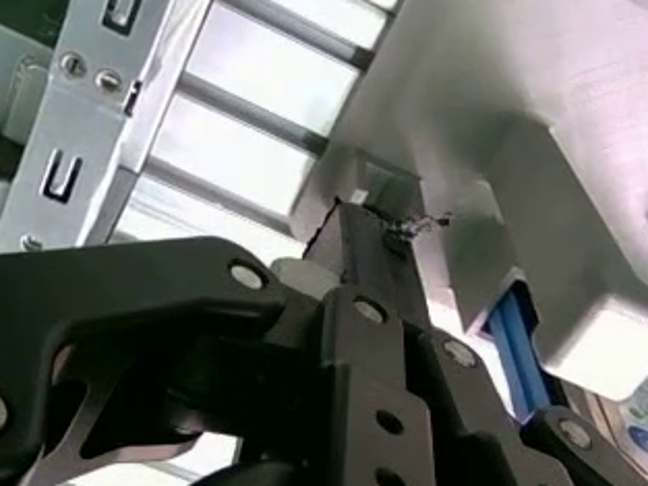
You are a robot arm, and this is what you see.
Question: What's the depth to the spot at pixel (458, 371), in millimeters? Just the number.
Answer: 120

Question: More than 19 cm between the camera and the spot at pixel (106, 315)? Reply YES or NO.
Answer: NO

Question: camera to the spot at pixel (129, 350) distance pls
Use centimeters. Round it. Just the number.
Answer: 10

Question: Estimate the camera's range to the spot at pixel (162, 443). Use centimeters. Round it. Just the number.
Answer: 11

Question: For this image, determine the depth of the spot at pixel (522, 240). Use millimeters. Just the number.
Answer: 285

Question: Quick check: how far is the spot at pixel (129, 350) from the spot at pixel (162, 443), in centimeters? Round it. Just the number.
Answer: 2

